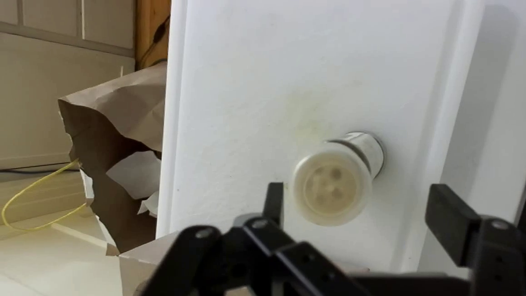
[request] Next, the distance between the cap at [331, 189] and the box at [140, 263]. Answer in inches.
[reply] 8.3 inches
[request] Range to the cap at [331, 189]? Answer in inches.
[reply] 7.0 inches
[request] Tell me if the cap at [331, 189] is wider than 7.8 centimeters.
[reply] nope
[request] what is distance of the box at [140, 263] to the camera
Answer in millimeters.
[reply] 296 millimeters
